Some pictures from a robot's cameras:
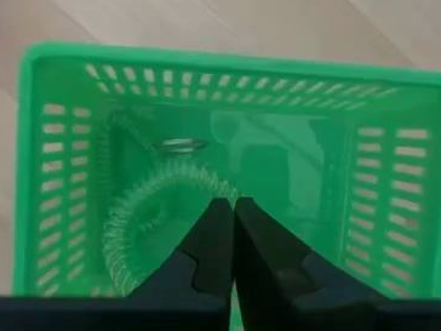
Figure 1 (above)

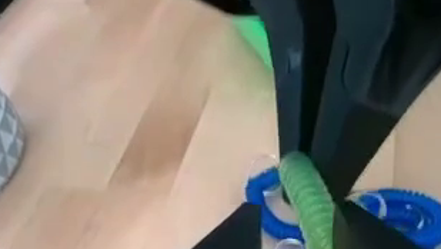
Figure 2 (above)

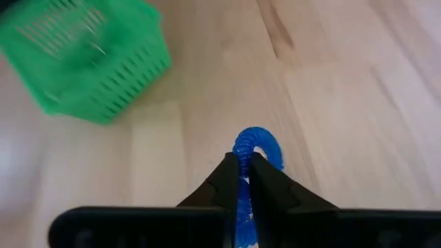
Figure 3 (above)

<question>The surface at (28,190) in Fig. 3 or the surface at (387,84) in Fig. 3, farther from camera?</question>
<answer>the surface at (28,190) in Fig. 3</answer>
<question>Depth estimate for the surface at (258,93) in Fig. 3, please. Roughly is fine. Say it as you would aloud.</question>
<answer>seven inches</answer>
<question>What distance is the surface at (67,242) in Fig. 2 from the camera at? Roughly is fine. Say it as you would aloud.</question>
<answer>twelve inches</answer>
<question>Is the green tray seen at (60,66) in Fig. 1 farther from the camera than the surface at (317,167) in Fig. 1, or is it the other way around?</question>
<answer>the surface at (317,167) in Fig. 1</answer>
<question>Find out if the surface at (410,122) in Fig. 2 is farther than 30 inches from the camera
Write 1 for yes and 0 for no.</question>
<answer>0</answer>
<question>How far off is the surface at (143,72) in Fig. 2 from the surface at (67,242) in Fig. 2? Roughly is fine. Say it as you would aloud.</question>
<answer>seven inches</answer>
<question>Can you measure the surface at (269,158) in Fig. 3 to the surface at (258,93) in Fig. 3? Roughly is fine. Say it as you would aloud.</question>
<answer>three inches</answer>
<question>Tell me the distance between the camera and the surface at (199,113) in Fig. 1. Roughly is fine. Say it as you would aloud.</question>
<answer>seven inches</answer>
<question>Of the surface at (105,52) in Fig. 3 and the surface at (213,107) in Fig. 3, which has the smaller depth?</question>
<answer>the surface at (213,107) in Fig. 3</answer>
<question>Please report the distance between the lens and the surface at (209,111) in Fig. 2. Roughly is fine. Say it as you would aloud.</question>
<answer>fourteen inches</answer>
